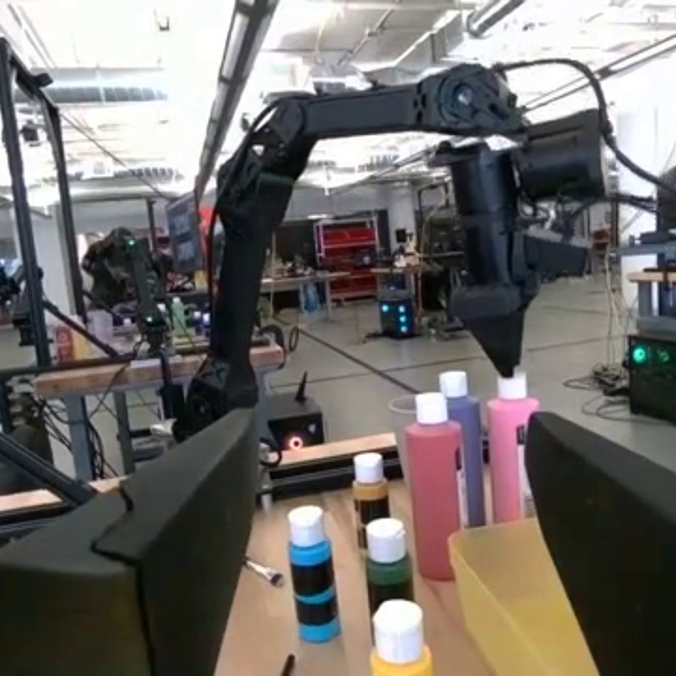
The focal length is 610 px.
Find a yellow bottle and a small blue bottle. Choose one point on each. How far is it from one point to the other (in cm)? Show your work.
Yellow bottle: pixel (397, 635), depth: about 32.1 cm
Small blue bottle: pixel (310, 551), depth: about 45.9 cm
Offset in the image plane: about 5.3 cm
Depth offset = 45.9 - 32.1 = 13.8 cm
Distance = sqrt(offset in the image plane^2 + depth offset^2) = sqrt(5.3^2 + 13.8^2) = 14.8 cm
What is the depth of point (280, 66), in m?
4.946
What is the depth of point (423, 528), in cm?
54.1
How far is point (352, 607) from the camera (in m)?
0.511
